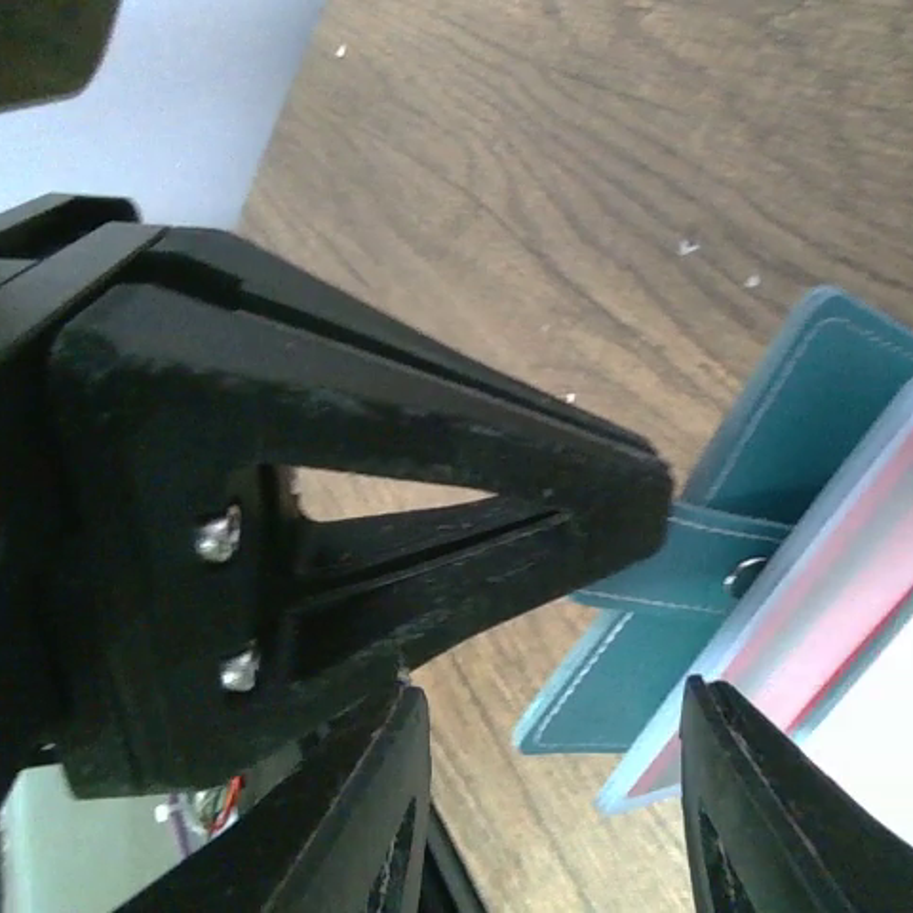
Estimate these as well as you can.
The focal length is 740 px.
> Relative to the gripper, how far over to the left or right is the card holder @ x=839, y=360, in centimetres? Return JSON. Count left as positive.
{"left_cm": -4.4}
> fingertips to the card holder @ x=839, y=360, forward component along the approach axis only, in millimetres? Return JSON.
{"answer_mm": 40}
